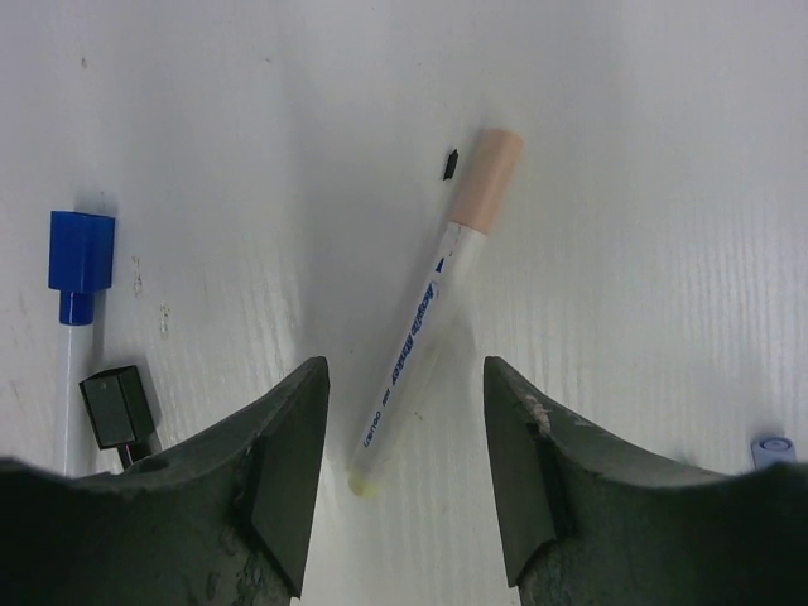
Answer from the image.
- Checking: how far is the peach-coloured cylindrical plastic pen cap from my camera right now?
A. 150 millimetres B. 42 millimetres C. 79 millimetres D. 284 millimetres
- A. 150 millimetres
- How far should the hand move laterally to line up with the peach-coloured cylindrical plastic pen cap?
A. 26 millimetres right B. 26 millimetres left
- A. 26 millimetres right
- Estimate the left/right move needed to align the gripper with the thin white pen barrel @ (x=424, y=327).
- 7 millimetres right.
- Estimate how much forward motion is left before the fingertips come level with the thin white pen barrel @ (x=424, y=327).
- 12 millimetres.
